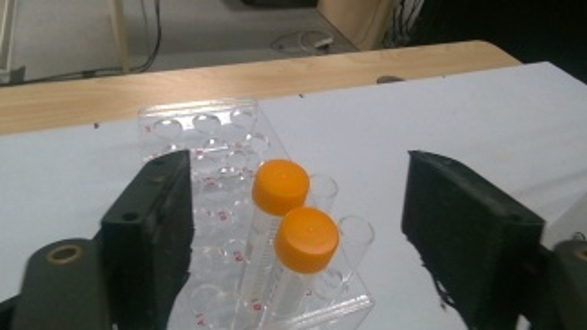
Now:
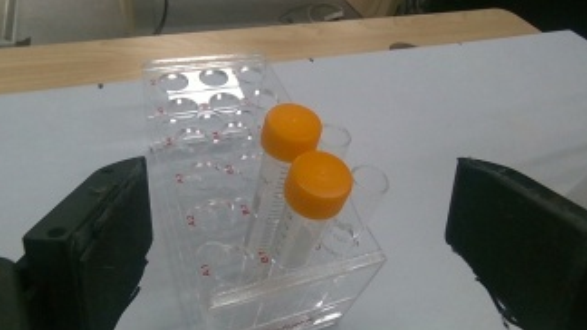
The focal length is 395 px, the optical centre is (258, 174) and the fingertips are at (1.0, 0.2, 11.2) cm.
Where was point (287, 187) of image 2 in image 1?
[277, 242]
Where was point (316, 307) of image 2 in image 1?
out of view
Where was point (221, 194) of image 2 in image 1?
[215, 241]
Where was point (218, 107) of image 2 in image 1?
[211, 149]
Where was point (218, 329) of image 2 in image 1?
out of view
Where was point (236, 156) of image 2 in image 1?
[229, 202]
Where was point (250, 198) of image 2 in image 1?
[243, 245]
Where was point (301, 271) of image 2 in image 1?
[293, 318]
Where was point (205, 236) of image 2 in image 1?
[200, 279]
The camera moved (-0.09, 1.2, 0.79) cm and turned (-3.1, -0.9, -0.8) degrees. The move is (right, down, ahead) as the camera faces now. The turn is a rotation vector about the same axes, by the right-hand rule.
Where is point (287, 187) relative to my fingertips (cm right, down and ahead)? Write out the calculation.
In image 1: (277, 242)
Lens distortion: small
Without the rotation = (277, 242) rotated by (3.1, 0.9, 0.8) degrees = (282, 221)
Disparity in y = 221 - 187 = 34 px
Pixels from centre = 221 - 174 = 47 px
Depth = (focal length × move down - pixels from centre × move ahead) / disparity = (395 × 1.2 - 47 × 0.79) / 34 = (474 - 37.13) / 34 = 436.87 / 34 = 12.8 cm
Right of the camera = (x - centre x) × depth / focal length = (287 - 258) × 12.8 / 395 = 0.9 cm
Down from the camera = (y - centre y) × depth / focal length = (187 - 174) × 12.8 / 395 = 0.4 cm
Offset = (right, down, depth) - fingertips = (0.9, 0.4, 12.8) - (1.0, 0.2, 11.2) = (-0.1, 0.2, 1.6) cm
Between the fingers? no
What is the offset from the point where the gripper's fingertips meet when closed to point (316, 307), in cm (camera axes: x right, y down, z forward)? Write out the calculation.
In image 1: out of view, so can't triangulate
Depth by eye ≈ 18.5 cm
Right of the camera = (x - centre x) × depth / focal length = (316 - 258) × 18.5 / 395 = 2.7 cm
Down from the camera = (y - centre y) × depth / focal length = (307 - 174) × 18.5 / 395 = 6.2 cm
Offset = (right, down, depth) - fingertips = (2.7, 6.2, 18.5) - (1.0, 0.2, 11.2) = (1.7, 6.0, 7.3) cm
Between the fingers? no
